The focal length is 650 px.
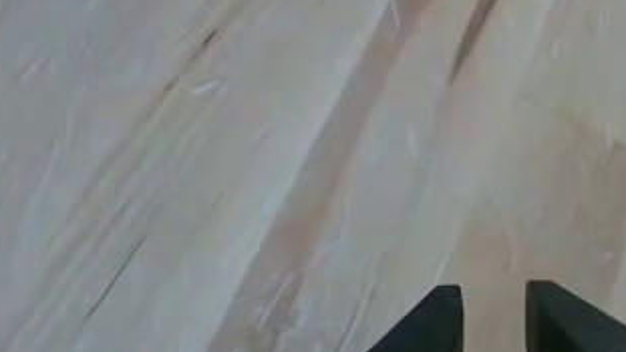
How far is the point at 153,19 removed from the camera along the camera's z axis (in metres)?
0.18

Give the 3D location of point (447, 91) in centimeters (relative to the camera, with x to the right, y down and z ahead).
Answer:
(3.8, -2.3, 17.8)

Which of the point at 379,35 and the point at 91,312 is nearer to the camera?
the point at 91,312

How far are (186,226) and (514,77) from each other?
97 mm

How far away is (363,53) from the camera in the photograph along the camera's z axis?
0.594 feet

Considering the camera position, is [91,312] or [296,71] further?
[296,71]

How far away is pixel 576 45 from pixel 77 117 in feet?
0.45

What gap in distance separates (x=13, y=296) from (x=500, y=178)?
121 mm

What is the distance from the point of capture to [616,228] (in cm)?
16.7

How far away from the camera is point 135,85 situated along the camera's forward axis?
0.18 metres

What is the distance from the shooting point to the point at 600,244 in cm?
16.5

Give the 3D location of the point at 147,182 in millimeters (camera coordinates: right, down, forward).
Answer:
(-39, 2, 169)

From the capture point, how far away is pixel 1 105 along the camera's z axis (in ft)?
0.57

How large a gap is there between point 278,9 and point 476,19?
0.06m

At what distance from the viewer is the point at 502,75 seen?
0.18 m

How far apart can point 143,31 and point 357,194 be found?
71 millimetres

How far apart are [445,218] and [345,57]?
0.05m

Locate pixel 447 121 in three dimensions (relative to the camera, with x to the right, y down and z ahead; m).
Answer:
(0.037, -0.015, 0.175)

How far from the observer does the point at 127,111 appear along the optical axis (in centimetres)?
17.4

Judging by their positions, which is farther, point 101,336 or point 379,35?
point 379,35

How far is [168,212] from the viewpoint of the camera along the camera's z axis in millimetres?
166
